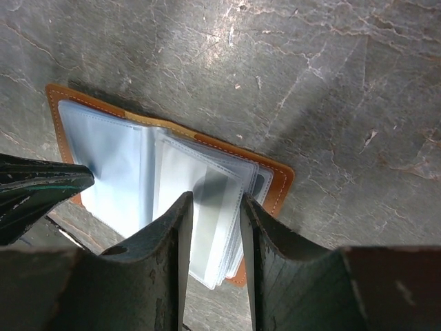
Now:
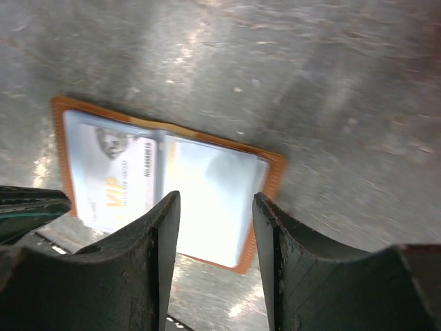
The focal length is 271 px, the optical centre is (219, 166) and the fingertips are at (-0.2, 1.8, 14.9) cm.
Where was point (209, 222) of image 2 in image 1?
[204, 229]
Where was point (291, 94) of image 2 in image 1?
[300, 96]
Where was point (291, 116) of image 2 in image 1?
[299, 122]
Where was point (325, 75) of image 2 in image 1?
[342, 75]
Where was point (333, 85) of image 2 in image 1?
[352, 87]
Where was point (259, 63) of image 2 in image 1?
[263, 57]
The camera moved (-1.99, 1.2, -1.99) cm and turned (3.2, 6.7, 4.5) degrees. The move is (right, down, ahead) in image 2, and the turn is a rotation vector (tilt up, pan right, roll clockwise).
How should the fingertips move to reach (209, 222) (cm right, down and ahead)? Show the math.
Match in image 1: (204, 229)
Lens distortion: small
Corrected for the turn = (204, 229) rotated by (-3.2, -6.7, -4.5) degrees = (177, 248)
Parallax in x = 177 - 209 = -32 px
Pixels from centre = 177 - 219 = -42 px
Depth = (focal length * move right - pixels from centre * move ahead) / parallax = (271 * (-1.99) - (-42) * (-1.99)) / (-32) = (-539.29 - 83.58) / (-32) = -622.87 / (-32) = 19.5 cm
Right of the camera = (x - centre x) * depth / focal length = (209 - 219) * 19.5 / 271 = -0.7 cm
Down from the camera = (y - centre y) * depth / focal length = (222 - 166) * 19.5 / 271 = 4.0 cm
From the fingertips = (right, down, depth) - fingertips = (-0.7, 4.0, 19.5) - (-0.2, 1.8, 14.9) = (-0.5, 2.2, 4.6) cm
Would the fingertips close on that exact spot? no
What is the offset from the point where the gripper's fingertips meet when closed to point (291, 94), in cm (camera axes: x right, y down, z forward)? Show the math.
Match in image 1: (300, 96)
Lens distortion: small
Corrected for the turn = (300, 96) rotated by (-3.2, -6.7, -4.5) degrees = (261, 109)
Parallax in x = 261 - 291 = -30 px
Pixels from centre = 261 - 219 = 42 px
Depth = (focal length * move right - pixels from centre * move ahead) / parallax = (271 * (-1.99) - 42 * (-1.99)) / (-30) = (-539.29 - (-83.58)) / (-30) = -455.71 / (-30) = 15.2 cm
Right of the camera = (x - centre x) * depth / focal length = (291 - 219) * 15.2 / 271 = 4.0 cm
Down from the camera = (y - centre y) * depth / focal length = (94 - 166) * 15.2 / 271 = -4.0 cm
From the fingertips = (right, down, depth) - fingertips = (4.0, -4.0, 15.2) - (-0.2, 1.8, 14.9) = (4.2, -5.8, 0.3) cm
Would the fingertips close on that exact spot? no
